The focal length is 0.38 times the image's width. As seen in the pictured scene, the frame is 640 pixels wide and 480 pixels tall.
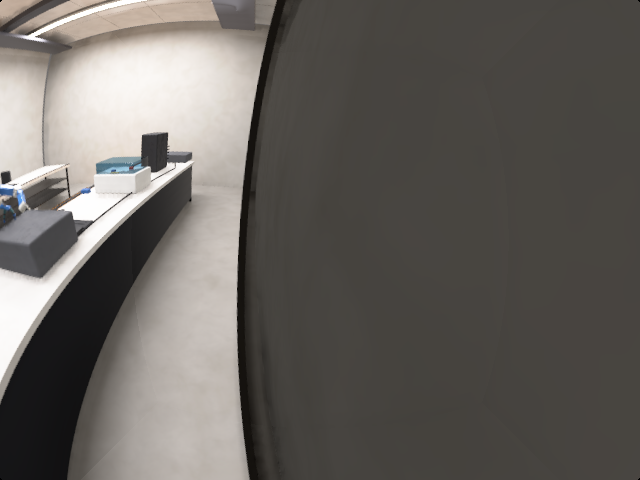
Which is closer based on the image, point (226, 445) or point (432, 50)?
point (432, 50)

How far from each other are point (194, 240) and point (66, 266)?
2.091 m

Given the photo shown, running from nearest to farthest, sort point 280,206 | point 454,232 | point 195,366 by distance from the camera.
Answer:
1. point 454,232
2. point 280,206
3. point 195,366

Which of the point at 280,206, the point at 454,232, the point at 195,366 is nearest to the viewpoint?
the point at 454,232

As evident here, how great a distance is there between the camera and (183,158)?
3613mm

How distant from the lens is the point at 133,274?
184.8 cm

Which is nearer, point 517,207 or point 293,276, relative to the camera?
point 517,207

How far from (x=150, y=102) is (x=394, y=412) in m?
6.333

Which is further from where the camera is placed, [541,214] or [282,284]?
[282,284]

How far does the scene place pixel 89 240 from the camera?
116.3cm

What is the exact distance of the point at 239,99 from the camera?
14.719 feet

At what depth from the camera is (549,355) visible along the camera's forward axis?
68 mm

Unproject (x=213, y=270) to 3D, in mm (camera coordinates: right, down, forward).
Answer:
(-1191, 341, 2493)

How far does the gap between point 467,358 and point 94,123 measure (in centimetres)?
724.6

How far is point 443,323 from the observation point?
0.146 m

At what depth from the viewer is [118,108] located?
3641 mm

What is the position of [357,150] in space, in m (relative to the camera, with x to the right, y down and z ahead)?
(0.049, -0.117, 0.297)

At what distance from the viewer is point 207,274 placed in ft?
7.891

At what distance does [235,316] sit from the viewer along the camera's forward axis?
198.0cm

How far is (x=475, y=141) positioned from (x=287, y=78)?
152.9 centimetres

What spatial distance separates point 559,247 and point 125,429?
1892mm

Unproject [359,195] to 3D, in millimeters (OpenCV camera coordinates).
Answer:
(48, -54, 288)

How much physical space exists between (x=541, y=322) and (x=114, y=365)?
213.7 centimetres
